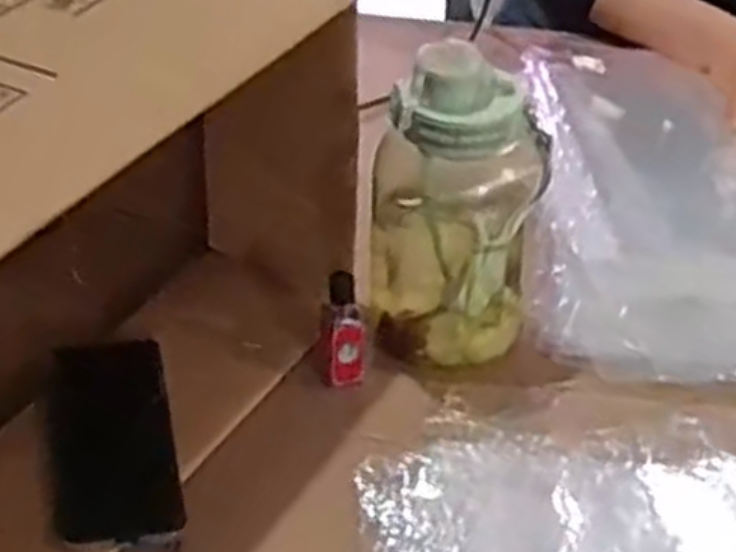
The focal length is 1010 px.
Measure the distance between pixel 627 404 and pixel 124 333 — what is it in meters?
0.35

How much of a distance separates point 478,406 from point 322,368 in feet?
0.37

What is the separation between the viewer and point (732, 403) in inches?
26.94

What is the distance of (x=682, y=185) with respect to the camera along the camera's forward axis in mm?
854

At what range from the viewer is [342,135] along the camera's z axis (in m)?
0.70

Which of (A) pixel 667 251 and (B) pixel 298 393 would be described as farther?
(A) pixel 667 251

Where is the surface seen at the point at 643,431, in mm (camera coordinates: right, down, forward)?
(173, 101, 666)

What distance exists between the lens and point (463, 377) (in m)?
0.72

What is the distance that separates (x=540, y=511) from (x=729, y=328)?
0.23 metres

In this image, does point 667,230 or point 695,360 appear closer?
point 695,360

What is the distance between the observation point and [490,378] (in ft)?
2.37

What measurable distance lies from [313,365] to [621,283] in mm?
230

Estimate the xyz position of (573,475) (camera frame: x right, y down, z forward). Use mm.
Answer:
(125, 124, 633)

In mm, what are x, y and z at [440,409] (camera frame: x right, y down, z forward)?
(49, 94, 710)

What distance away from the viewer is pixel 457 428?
0.67 metres

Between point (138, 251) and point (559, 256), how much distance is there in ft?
1.06

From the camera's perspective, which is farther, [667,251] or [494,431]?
[667,251]

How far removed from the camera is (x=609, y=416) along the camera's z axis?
2.226 feet

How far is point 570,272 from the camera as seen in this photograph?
2.588 ft

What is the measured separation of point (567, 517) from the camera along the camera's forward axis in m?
0.61

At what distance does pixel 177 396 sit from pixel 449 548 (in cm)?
20.9
